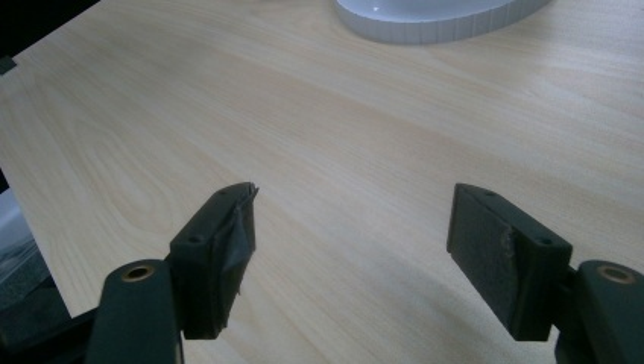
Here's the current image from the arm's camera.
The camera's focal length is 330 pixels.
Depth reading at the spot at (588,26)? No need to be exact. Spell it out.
Nineteen centimetres.
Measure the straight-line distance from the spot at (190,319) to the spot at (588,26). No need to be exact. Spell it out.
Twenty-five centimetres.
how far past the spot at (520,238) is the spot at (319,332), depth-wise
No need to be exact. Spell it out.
Seven centimetres.
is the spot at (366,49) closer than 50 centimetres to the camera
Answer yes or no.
Yes.
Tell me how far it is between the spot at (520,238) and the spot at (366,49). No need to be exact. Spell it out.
Nineteen centimetres.
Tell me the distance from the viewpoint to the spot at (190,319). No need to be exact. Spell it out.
Seven centimetres.
